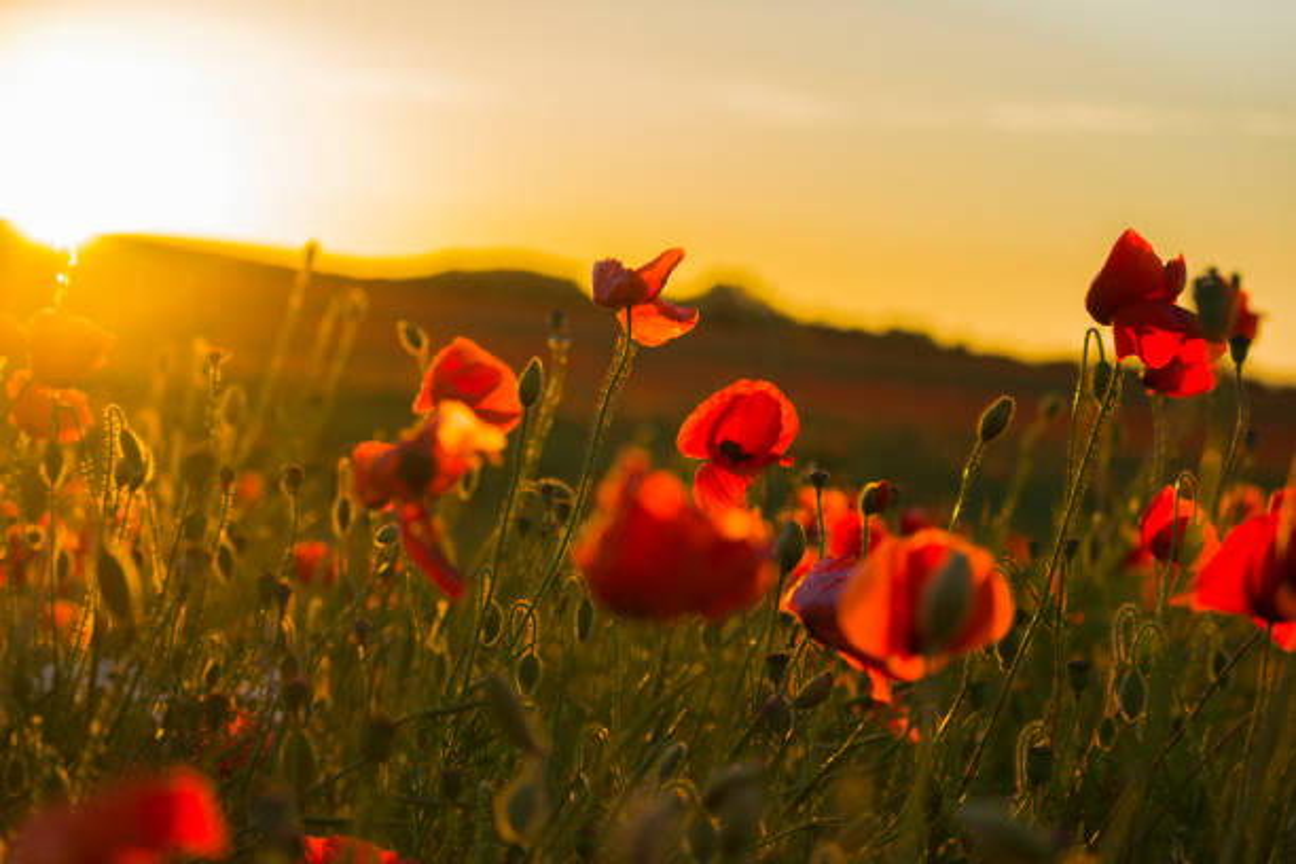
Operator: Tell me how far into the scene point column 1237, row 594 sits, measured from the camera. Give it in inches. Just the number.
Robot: 23.3
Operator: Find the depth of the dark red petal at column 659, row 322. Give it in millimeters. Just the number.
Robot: 777
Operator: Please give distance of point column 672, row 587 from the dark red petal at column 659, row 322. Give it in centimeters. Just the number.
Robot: 29.1
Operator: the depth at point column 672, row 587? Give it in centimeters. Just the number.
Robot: 49.9
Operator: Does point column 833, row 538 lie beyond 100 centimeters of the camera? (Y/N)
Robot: N.
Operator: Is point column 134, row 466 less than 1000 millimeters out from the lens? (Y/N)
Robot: Y.
